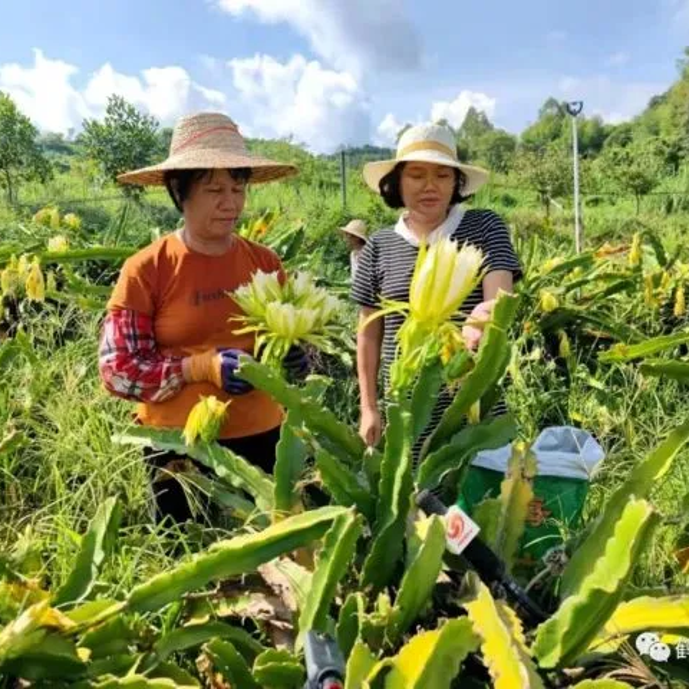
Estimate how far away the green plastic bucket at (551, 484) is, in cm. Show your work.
Edge pixels: (601, 446), (520, 551)
True size: about 26.4 cm
Size in pixels = sqrt((601 - 520)^2 + (551 - 446)^2) = 133 px
Focal length: about 710 px
Distance from the camera = focal length * true size / size in pixels = 710 * 26.4 / 133 = 140.9 cm
